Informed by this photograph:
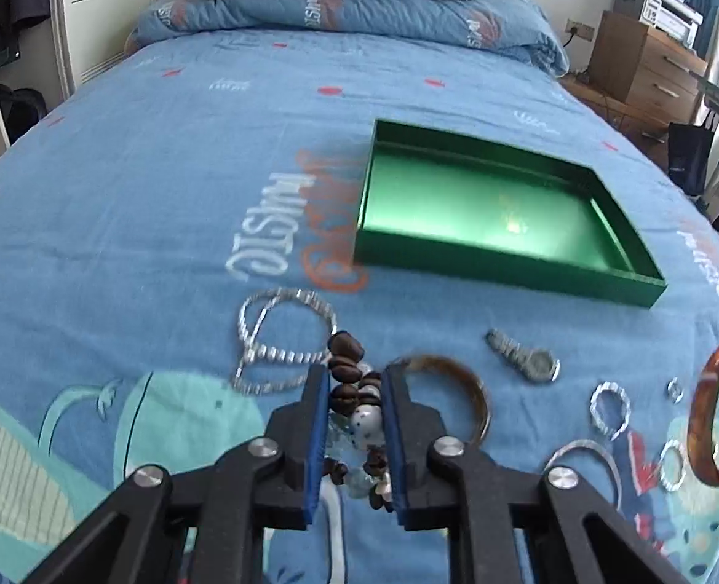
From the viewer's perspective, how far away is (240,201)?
33.4 centimetres

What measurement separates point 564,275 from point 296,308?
0.704 feet

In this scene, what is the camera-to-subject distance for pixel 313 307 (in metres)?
0.261

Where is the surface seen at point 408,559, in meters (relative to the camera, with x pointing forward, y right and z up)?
(0.164, 0.026, -0.143)

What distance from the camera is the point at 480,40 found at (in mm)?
1031

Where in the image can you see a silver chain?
(282,341)

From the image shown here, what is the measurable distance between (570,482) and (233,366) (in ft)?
0.679

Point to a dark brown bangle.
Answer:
(460, 390)

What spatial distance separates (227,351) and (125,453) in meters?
0.096

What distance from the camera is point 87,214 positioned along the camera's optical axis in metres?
0.311

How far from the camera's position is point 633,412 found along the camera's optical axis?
21.9 centimetres

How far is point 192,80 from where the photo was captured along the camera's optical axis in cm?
58.9

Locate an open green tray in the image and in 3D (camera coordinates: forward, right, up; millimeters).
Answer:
(491, 206), at (369, 138, 88)

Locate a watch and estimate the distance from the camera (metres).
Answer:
(525,363), 0.239 metres

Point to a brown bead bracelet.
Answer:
(348,353)

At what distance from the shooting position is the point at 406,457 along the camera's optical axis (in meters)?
0.075

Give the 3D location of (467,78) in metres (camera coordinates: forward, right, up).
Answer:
(0.754, 0.253, 0.495)

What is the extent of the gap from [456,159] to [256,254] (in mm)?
277

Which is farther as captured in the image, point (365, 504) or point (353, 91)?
point (353, 91)

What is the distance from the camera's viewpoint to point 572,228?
1.200 ft

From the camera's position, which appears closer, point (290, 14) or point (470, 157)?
point (470, 157)

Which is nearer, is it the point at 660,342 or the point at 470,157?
the point at 660,342
